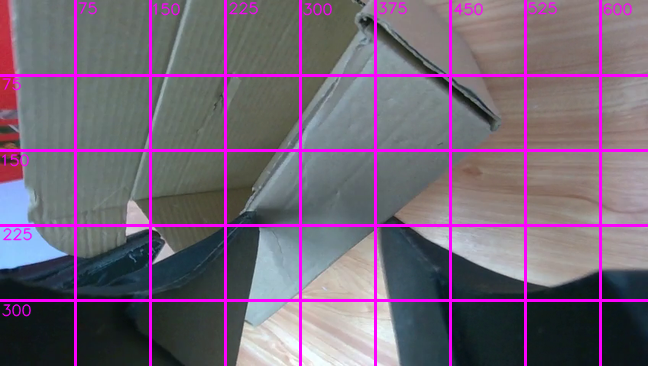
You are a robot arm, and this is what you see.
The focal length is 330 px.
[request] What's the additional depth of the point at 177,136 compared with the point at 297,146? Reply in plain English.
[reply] Depth-wise, the point at 177,136 exceeds the point at 297,146 by 5.2 cm.
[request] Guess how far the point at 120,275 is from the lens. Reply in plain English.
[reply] Measured from the camera, the point at 120,275 is 21.5 cm away.
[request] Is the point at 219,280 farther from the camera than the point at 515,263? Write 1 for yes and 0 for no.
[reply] 0
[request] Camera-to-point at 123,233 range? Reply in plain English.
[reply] The camera depth at the point at 123,233 is 21.0 cm.
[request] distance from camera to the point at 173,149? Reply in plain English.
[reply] The distance between the lens and the point at 173,149 is 18.1 cm.
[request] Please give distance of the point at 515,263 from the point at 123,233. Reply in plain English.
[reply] The distance separating the point at 515,263 and the point at 123,233 is roughly 23.0 cm.
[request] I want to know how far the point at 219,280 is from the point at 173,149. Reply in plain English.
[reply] The distance of the point at 219,280 from the point at 173,149 is about 11.4 cm.
